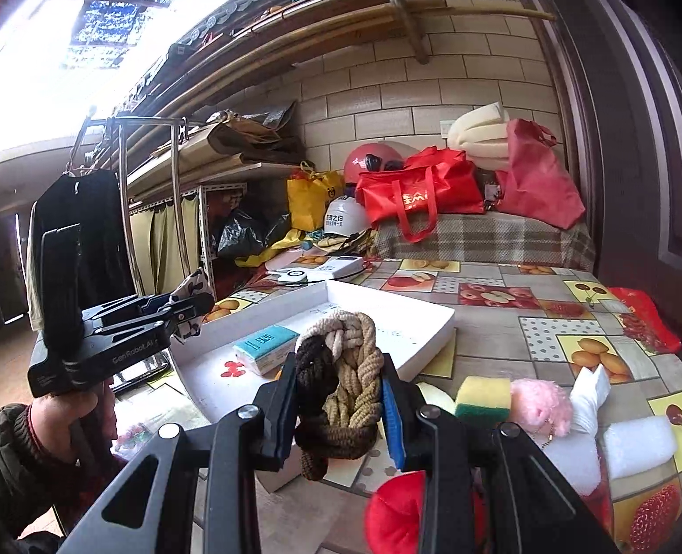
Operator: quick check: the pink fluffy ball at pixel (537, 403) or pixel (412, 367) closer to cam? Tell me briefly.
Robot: The pink fluffy ball at pixel (537, 403), I think.
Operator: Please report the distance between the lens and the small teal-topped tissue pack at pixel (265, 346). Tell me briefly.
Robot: 30.0 centimetres, roughly.
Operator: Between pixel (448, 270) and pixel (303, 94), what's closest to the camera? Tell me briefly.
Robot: Going with pixel (448, 270).
